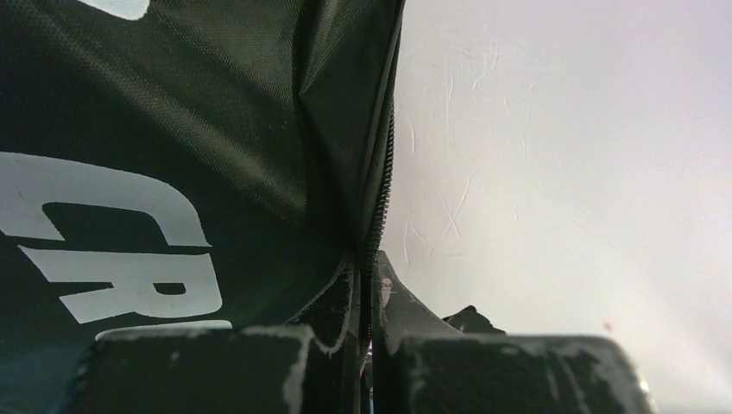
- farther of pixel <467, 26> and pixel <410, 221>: pixel <410, 221>
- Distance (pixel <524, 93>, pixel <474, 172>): 17.2 centimeters
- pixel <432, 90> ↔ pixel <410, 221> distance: 27.4 centimeters
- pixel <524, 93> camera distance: 68.4 centimeters
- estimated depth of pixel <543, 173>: 72.0 centimeters
